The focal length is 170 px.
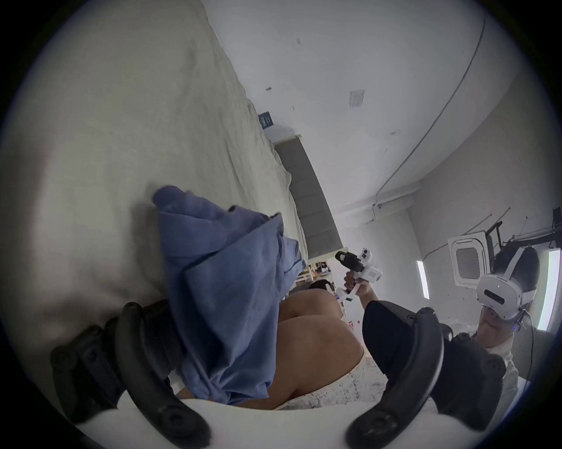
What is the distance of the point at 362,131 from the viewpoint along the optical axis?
1.69 meters

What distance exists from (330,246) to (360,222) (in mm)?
5076

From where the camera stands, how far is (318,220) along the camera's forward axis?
4.112ft

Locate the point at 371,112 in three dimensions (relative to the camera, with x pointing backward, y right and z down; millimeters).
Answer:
(-1358, 984, -1231)

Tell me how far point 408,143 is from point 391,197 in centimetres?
335.4

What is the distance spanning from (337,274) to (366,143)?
444.1 centimetres

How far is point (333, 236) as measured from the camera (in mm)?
1213

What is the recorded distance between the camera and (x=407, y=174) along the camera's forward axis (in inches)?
145.20

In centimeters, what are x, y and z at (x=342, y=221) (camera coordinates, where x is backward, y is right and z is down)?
(-571.8, 221.2, -12.7)

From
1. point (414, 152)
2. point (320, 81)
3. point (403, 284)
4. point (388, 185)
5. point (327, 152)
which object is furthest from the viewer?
point (403, 284)

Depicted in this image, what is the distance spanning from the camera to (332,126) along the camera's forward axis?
153.5 centimetres

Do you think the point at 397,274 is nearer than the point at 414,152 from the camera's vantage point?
No

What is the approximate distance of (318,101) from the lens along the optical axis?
1.17 meters

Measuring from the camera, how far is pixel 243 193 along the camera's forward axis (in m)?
0.27

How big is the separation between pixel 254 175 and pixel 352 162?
257.7 centimetres

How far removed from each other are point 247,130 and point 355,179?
3.31 meters

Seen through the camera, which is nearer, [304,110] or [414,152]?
[304,110]

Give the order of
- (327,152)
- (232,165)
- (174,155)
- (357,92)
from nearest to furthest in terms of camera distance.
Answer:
1. (174,155)
2. (232,165)
3. (357,92)
4. (327,152)

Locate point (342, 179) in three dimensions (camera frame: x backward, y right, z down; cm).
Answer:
(-303.7, 119.3, -90.2)

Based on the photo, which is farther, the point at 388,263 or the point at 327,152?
the point at 388,263

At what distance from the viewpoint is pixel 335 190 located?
11.668ft

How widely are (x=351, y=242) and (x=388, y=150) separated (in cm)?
391.9

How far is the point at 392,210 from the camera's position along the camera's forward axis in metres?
5.38
